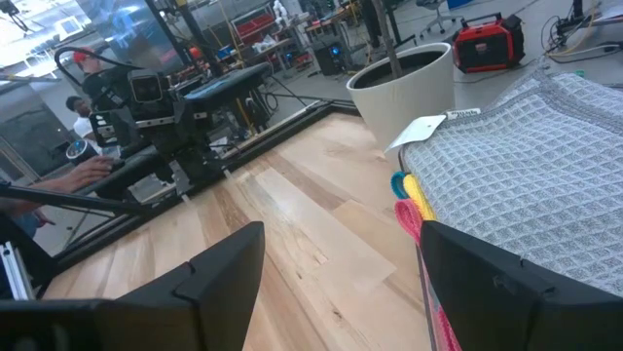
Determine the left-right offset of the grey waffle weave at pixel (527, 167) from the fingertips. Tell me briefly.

It's 11.7 centimeters right.

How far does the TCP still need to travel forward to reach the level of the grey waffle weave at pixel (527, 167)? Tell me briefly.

Around 8.0 centimeters forward.

